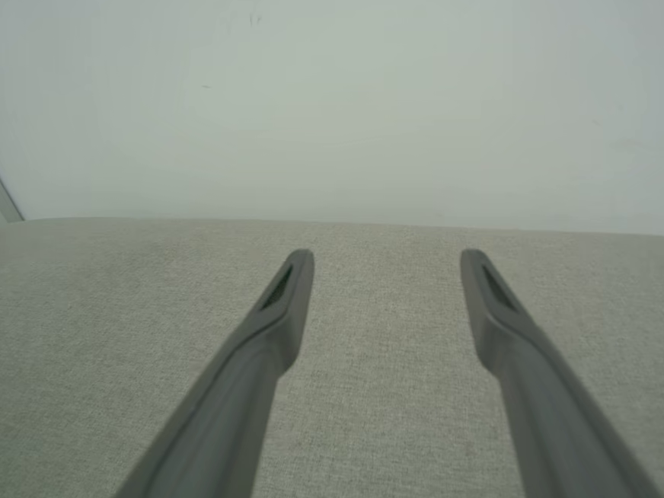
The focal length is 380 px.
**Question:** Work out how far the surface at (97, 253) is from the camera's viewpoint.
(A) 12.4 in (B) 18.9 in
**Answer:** B

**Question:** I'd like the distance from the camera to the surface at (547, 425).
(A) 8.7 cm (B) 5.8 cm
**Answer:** B

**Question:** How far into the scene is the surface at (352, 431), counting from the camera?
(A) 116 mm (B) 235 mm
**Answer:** B

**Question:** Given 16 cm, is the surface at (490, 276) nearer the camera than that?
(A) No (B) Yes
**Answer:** B

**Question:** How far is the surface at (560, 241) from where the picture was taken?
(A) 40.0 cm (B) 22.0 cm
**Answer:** A

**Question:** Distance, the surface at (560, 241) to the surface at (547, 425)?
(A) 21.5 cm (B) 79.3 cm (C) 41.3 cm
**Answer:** C

